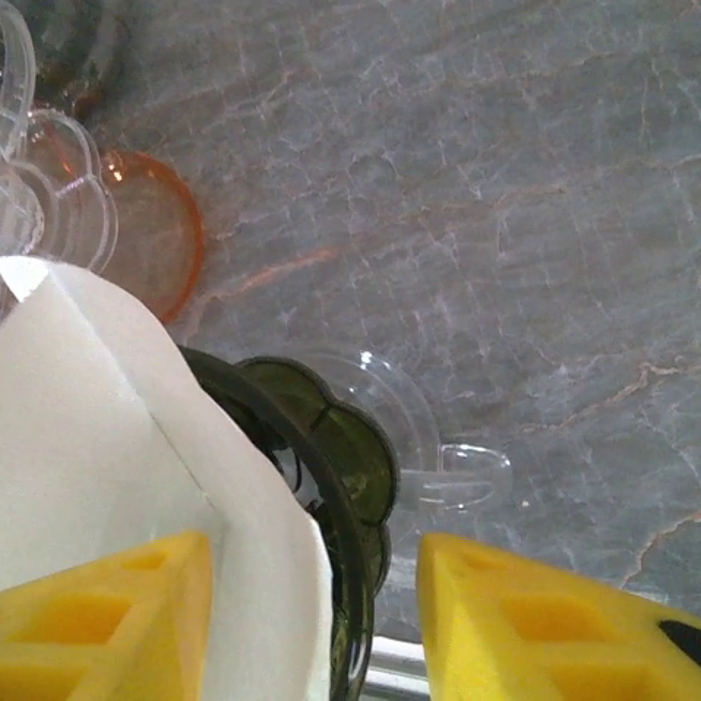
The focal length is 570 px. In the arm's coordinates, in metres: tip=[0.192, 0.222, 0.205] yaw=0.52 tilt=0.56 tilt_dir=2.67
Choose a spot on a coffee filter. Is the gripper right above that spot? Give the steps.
Coffee filter: at (59, 438)
Spot straight below the gripper: (348, 525)
Error right in the picture ≈ -0.050 m
Error up in the picture ≈ 0.017 m
Picture right, in the arm's axes = (cos(yaw), sin(yaw)) = (cos(0.52), sin(0.52)) = (0.868, 0.497)
Picture up, in the arm's axes = (-sin(yaw), cos(yaw)) = (-0.497, 0.868)
Move = error right × picture right + error up × picture up = -0.050 × (0.868, 0.497) + 0.017 × (-0.497, 0.868) = (-0.052, -0.010) m
New position = tip + move = (0.192, 0.222) + (-0.052, -0.010) = (0.140, 0.212) m
Length of the move = √((-0.052)² + (-0.010)²) = 0.053 m
Lined up (within 0.02 m)? 0.053 ≥ 0.02, so no
